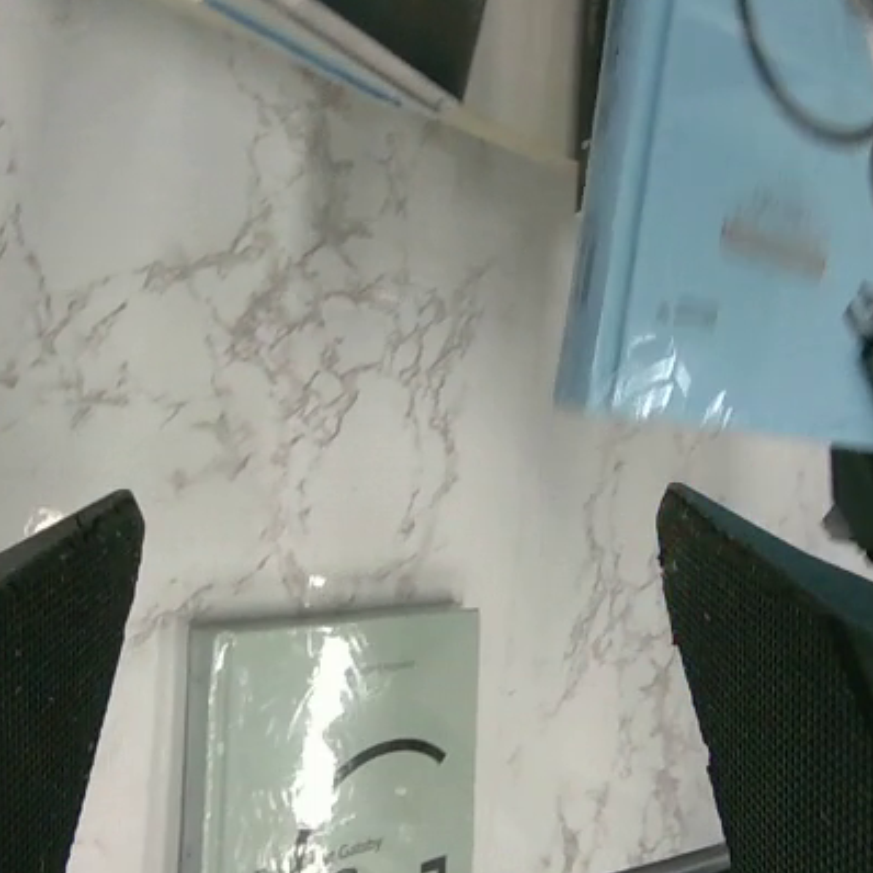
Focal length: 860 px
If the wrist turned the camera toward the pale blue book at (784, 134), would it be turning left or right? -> right
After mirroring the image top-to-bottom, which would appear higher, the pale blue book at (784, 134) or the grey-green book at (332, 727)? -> the grey-green book
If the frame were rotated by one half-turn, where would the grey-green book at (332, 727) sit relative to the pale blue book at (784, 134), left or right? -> right
